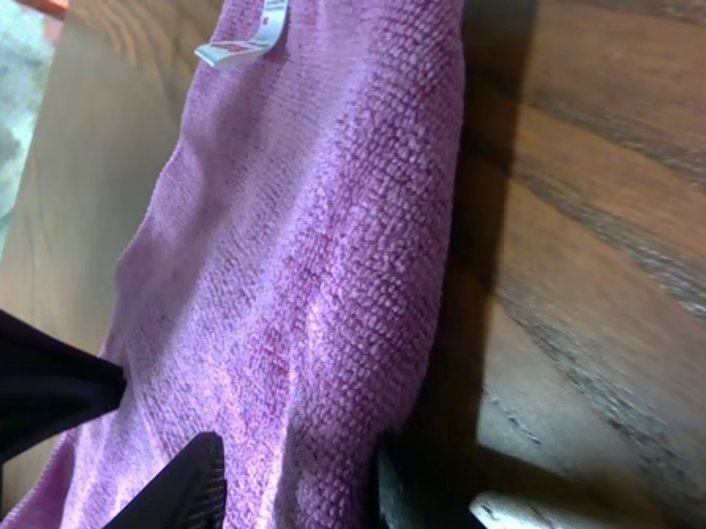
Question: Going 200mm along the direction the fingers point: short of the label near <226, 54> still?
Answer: no

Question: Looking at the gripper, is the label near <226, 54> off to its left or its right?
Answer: left

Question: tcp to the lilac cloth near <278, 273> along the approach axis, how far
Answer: 1.6in

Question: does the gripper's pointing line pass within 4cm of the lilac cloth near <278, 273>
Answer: yes

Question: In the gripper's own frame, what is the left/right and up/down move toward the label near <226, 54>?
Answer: left by 1.0in, then up by 2.7in

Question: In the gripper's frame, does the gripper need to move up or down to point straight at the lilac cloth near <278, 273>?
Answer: up

